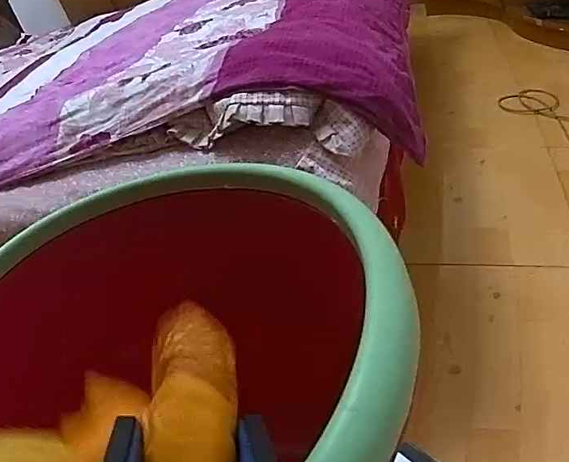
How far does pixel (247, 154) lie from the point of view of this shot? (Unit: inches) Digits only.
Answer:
22.2
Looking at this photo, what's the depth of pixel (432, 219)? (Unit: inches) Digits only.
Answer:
43.8
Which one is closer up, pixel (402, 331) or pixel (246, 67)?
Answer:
pixel (402, 331)
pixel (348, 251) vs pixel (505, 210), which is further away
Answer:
pixel (505, 210)
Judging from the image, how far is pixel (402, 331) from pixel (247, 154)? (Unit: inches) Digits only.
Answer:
17.6
